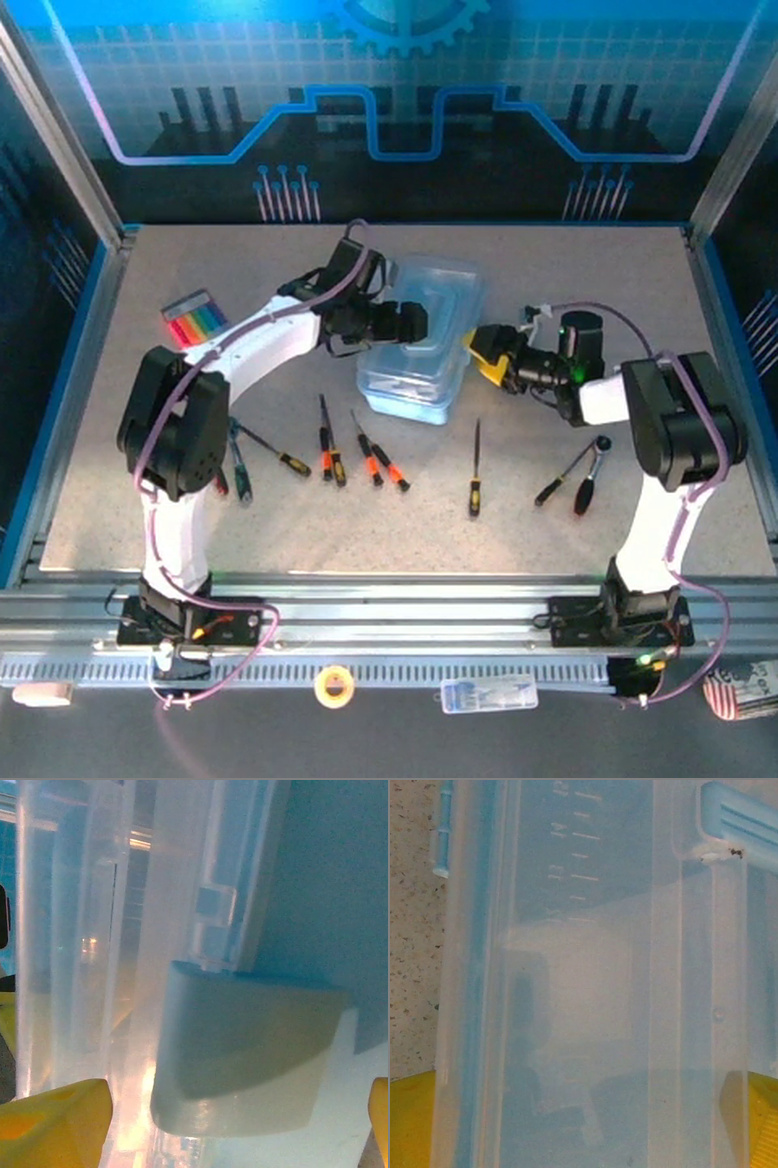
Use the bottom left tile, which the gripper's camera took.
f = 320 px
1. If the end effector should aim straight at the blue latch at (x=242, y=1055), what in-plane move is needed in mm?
1 millimeter to the right, 18 millimeters up
